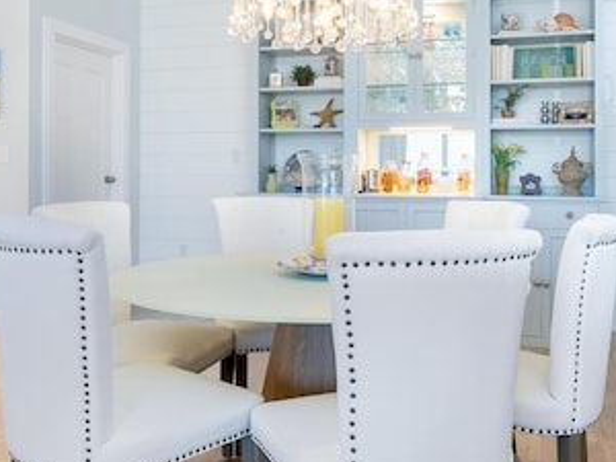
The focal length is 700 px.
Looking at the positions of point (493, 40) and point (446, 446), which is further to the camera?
point (493, 40)

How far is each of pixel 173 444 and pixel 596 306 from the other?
1.03 metres

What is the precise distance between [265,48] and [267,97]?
0.36 metres

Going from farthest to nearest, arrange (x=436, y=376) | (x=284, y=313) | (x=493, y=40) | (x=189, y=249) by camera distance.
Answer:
(x=189, y=249) > (x=493, y=40) > (x=284, y=313) > (x=436, y=376)

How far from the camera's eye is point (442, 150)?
15.3 feet

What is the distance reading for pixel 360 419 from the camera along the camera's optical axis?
1241mm

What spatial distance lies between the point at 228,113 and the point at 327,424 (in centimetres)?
395

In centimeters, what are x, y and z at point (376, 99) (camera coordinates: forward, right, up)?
(454, 45, 86)

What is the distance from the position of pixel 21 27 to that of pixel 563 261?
369 cm

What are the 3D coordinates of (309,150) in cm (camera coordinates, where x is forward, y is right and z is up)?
(506, 1, 59)

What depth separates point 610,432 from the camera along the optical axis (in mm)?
2754

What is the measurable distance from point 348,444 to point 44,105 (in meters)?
3.76

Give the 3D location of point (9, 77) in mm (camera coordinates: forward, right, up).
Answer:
(4265, -1841, 952)

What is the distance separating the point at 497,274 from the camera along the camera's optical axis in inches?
48.4

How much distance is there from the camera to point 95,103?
16.6ft

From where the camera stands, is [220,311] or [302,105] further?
[302,105]

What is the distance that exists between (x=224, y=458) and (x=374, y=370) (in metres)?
1.49

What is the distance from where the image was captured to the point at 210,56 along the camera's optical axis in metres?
5.19

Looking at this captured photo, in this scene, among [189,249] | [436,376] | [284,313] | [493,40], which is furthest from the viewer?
[189,249]

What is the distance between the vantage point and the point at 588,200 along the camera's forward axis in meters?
4.09

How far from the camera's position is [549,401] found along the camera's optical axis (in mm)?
1728

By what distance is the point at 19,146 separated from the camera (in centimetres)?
430
